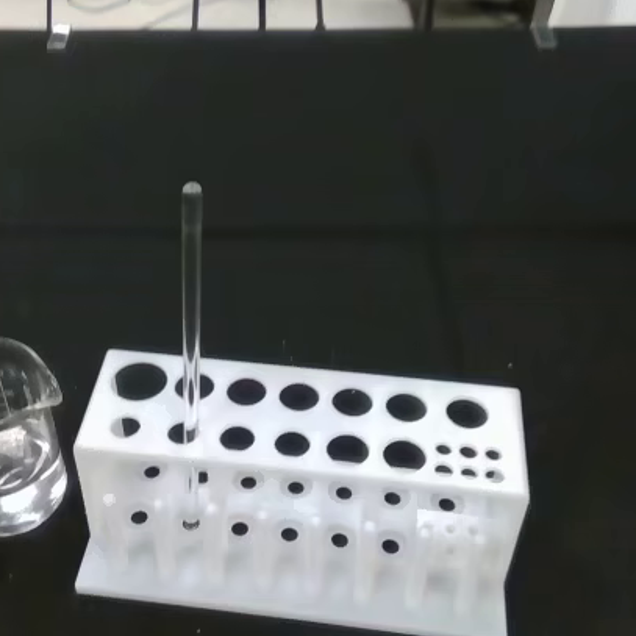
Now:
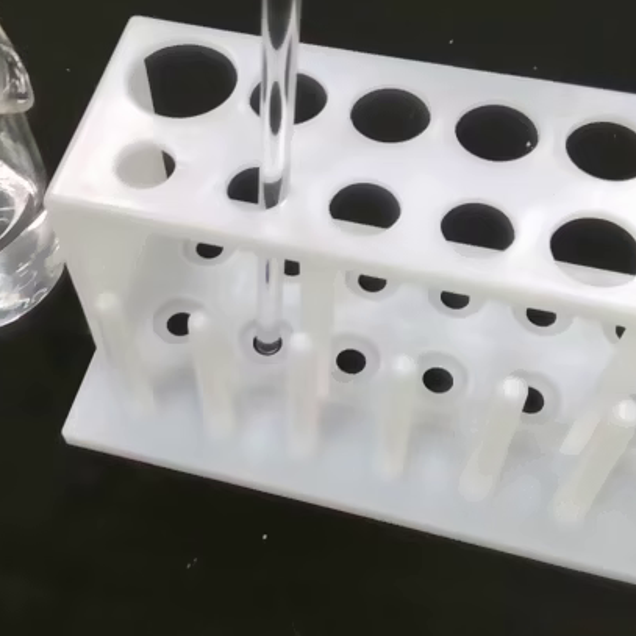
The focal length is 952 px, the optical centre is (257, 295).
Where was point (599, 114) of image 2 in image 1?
[347, 385]
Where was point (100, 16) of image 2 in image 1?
[70, 336]
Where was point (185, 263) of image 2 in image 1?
[141, 481]
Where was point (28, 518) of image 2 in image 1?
out of view
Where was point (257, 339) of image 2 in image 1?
[185, 522]
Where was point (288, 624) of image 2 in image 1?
out of view
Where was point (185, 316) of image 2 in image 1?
[142, 512]
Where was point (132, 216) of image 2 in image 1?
[121, 452]
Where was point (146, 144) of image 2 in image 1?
[123, 415]
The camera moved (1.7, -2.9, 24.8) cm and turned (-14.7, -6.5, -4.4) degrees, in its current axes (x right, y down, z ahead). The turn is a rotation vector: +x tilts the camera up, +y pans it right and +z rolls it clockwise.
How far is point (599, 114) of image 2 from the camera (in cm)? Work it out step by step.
In image 1: (347, 385)
Lens distortion: small
With the camera's turn undone = (347, 385) rotated by (14.7, 6.5, 4.4) degrees = (461, 150)
Disparity in x = 461 - 599 = -138 px
Pixels from centre = 461 - 257 = 204 px
Depth = (focal length * move right - pixels from centre * move ahead) / disparity = (952 * 1.7 - 204 * 24.8) / (-138) = (1618.4 - 5059.2) / (-138) = -3440.8 / (-138) = 24.9 cm
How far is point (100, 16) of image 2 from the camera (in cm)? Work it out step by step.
In image 1: (70, 336)
Lens distortion: small
With the camera's turn undone = (70, 336) rotated by (14.7, 6.5, 4.4) degrees = (184, 79)
Disparity in x = 184 - 100 = 84 px
Pixels from centre = 184 - 257 = -73 px
Depth = (focal length * move right - pixels from centre * move ahead) / disparity = (952 * 1.7 - (-73) * 24.8) / 84 = (1618.4 - (-1810.4)) / 84 = 3428.8 / 84 = 40.8 cm
